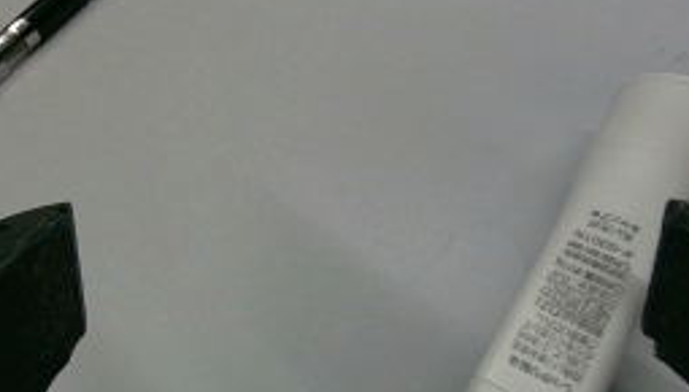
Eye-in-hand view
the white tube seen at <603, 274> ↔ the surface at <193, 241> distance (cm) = 9.6
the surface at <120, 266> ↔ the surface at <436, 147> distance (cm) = 8.8
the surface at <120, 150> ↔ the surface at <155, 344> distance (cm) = 6.5
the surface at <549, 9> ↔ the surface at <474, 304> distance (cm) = 9.6
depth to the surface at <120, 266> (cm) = 15.0
